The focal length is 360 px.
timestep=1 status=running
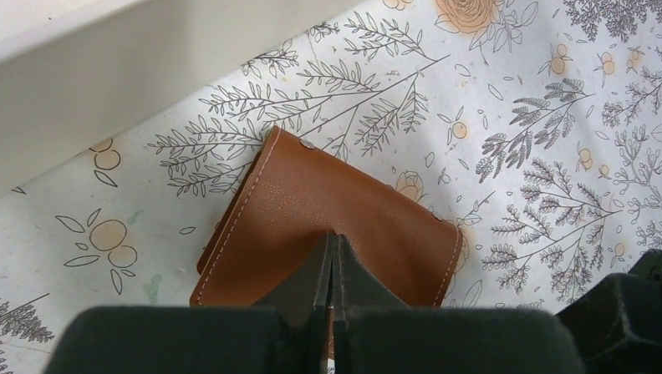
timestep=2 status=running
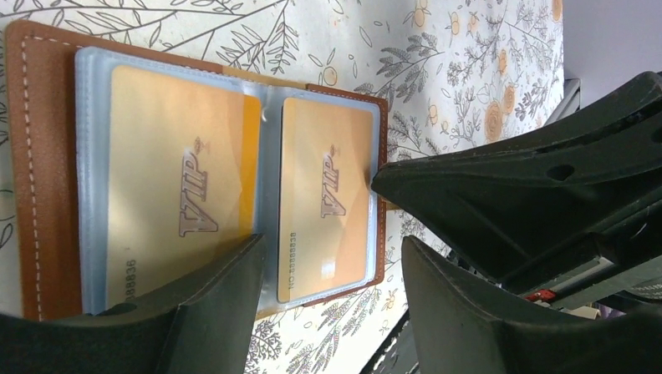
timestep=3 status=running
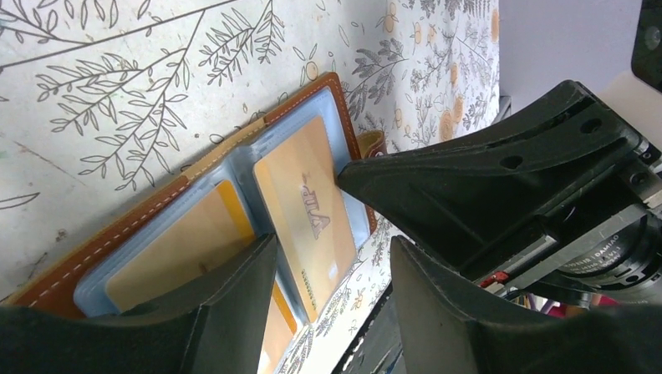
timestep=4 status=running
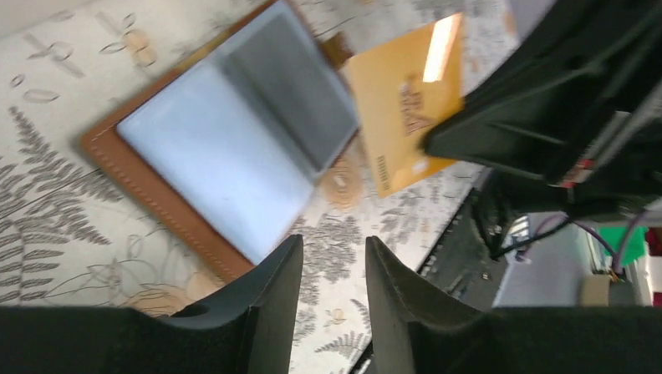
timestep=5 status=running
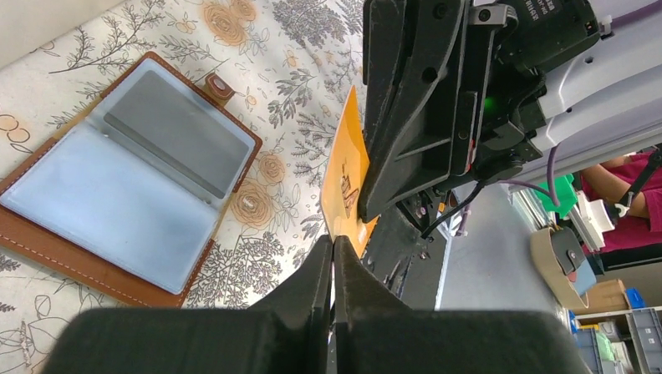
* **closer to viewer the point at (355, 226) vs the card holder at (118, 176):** point at (355, 226)
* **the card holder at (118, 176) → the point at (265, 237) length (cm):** 11
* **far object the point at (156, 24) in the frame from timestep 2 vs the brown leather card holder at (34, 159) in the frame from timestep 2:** point at (156, 24) in the frame from timestep 2
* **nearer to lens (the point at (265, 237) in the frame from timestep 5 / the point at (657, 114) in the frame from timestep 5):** point at (265, 237) in the frame from timestep 5
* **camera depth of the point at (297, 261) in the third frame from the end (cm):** 16
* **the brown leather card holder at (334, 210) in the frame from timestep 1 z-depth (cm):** 15
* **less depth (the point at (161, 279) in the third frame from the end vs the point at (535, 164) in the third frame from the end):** point at (161, 279) in the third frame from the end
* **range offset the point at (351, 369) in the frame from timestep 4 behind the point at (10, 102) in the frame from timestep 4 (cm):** 11
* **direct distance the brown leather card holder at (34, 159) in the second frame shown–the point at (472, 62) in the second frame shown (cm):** 28
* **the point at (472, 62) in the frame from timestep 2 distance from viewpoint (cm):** 28
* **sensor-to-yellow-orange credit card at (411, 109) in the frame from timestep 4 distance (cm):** 17
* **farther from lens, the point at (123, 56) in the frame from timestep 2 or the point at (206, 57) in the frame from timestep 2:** point at (206, 57) in the frame from timestep 2
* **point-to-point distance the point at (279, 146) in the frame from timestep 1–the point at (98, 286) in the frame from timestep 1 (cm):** 9
